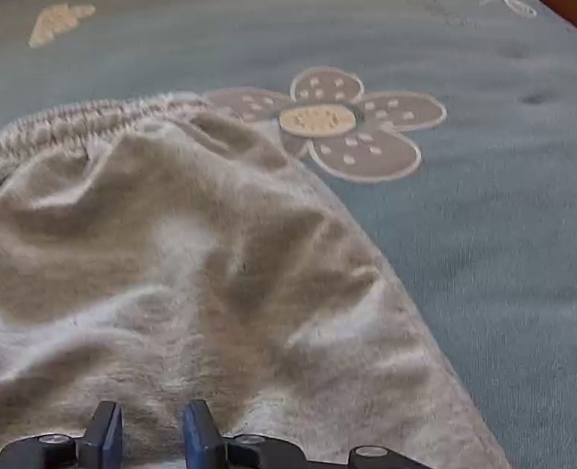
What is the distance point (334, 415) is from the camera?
15.0cm

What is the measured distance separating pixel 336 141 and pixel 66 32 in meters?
0.349

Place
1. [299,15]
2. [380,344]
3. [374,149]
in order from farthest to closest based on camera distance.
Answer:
[299,15], [374,149], [380,344]

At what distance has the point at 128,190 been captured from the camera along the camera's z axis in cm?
22.1

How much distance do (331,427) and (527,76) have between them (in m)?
0.334

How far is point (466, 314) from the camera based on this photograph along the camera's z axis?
213mm

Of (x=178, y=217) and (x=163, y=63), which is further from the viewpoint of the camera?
(x=163, y=63)

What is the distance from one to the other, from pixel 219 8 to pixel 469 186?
0.343 metres

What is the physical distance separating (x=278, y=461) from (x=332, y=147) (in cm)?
24.1

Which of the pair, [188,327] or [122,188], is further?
[122,188]

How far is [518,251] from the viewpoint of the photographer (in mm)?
238

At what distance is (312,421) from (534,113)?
0.906 feet

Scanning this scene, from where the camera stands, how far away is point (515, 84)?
36.6 centimetres

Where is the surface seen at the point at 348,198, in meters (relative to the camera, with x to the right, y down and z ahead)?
(0.030, -0.018, 0.275)

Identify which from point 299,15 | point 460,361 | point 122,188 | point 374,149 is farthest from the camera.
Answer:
point 299,15

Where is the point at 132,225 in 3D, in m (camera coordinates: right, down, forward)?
(-0.061, -0.004, 0.213)

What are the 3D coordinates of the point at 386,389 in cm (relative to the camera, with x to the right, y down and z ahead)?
(2.9, 4.3, 15.4)

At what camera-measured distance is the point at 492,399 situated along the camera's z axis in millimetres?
183

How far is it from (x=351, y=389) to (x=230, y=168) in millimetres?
103

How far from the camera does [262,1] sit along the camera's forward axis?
0.522m

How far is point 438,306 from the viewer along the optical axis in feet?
0.713

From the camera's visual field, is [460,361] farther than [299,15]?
No

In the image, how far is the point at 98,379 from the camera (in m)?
0.152
